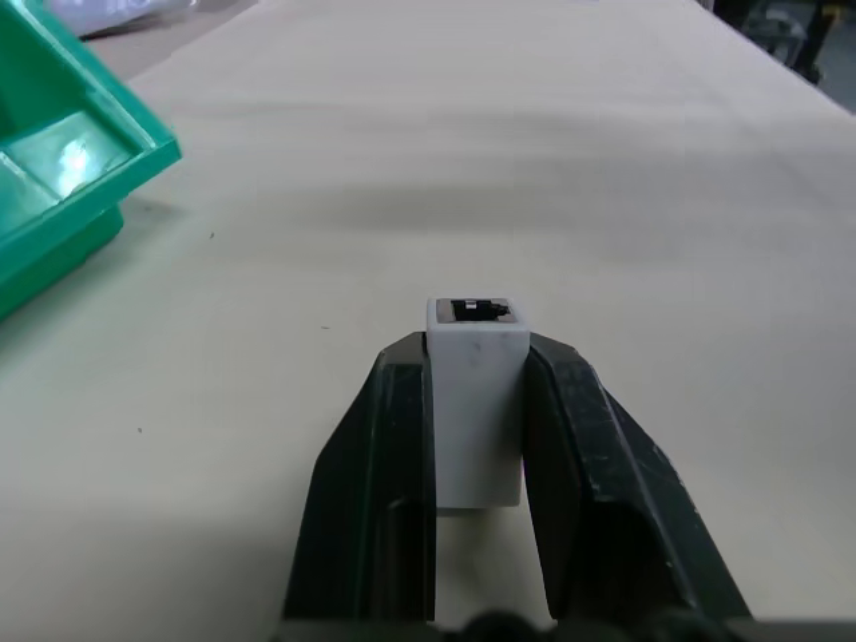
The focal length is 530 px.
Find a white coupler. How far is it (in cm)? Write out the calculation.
Pixel: (476, 401)
Edges: (478, 298), (478, 508)
Span in pixels = 508 - 298 = 210 px
Real span ~ 3.7 cm
Distance from the camera = focal length * real span / span in pixels = 530 * 3.7 / 210 = 9.3 cm
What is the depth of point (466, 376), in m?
0.086
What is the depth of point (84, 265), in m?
0.167
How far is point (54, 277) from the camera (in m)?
0.157
